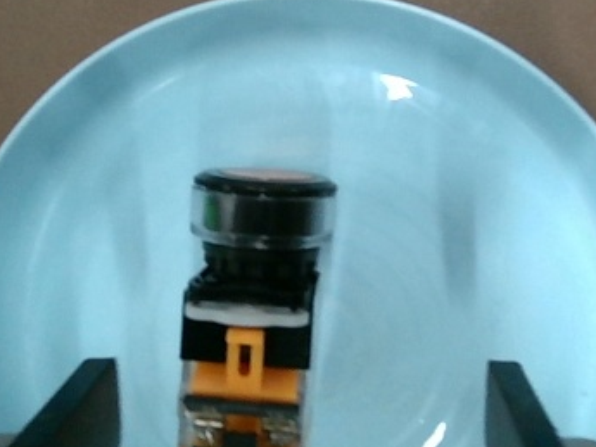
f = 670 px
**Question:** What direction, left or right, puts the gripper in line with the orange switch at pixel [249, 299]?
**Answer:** left

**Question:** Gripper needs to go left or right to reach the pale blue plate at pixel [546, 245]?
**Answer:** right

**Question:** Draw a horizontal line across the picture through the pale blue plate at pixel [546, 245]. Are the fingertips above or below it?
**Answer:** below

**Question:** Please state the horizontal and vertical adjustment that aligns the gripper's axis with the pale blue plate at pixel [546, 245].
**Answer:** 2.5 inches to the right / 1.4 inches up

